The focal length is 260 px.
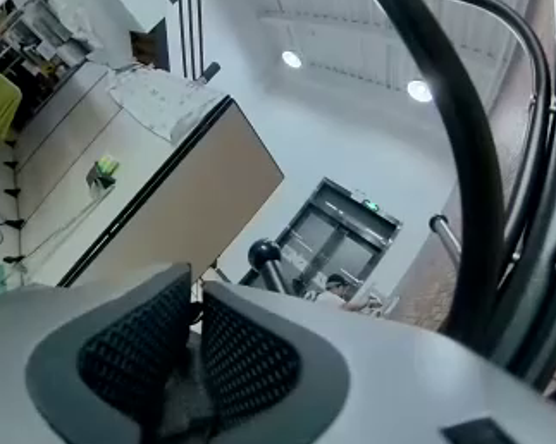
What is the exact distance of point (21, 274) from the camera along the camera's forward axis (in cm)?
119.4

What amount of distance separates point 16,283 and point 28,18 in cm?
359.1

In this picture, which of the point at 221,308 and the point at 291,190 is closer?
the point at 221,308

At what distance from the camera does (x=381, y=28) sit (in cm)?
392.6

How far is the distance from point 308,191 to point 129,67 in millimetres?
3981

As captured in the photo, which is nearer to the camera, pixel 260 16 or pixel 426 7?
pixel 426 7

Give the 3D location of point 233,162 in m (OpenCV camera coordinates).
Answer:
(-0.250, -0.336, 1.454)

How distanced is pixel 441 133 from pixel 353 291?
321.2 cm

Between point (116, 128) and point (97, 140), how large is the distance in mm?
198

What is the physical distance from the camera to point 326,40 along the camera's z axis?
4.702 m

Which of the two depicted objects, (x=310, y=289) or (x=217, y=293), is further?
(x=310, y=289)

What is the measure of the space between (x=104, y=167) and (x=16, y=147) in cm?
235.8

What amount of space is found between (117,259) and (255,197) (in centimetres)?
96.5

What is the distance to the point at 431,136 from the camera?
4634 millimetres

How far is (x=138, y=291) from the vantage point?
0.285 ft

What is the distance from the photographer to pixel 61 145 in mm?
1658

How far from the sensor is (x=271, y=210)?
206.20 inches

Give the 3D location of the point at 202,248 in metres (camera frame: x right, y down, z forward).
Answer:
(-0.486, 0.189, 1.695)

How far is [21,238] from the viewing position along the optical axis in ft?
4.574

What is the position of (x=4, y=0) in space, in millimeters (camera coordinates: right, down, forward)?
(-908, -708, 332)

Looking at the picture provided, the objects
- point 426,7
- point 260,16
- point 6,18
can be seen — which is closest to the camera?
point 426,7

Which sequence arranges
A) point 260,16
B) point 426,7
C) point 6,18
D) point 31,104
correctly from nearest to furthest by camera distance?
point 426,7 < point 6,18 < point 31,104 < point 260,16

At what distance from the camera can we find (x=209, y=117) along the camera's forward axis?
1.200 metres
